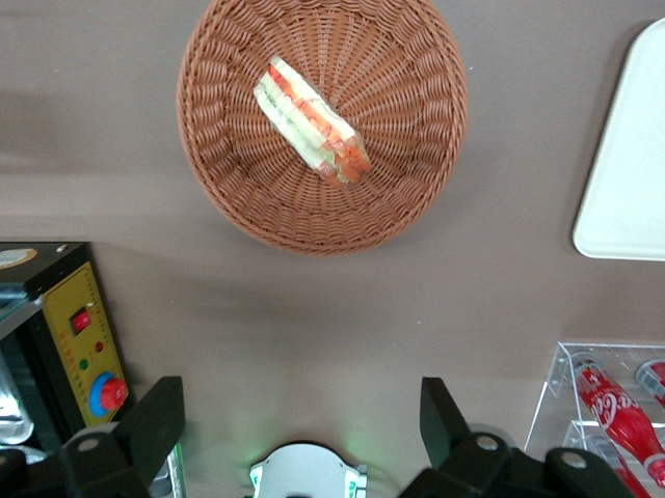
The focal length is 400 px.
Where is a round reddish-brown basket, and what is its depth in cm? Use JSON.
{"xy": [416, 167], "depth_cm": 46.0}
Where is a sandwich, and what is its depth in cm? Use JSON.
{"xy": [313, 121], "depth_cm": 36.0}
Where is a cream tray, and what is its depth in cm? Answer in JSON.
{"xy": [629, 176], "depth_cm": 47.5}
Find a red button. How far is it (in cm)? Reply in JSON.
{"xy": [113, 393], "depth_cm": 56.7}
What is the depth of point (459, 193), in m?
0.493
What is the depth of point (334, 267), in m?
0.541
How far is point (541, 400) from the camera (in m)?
0.624
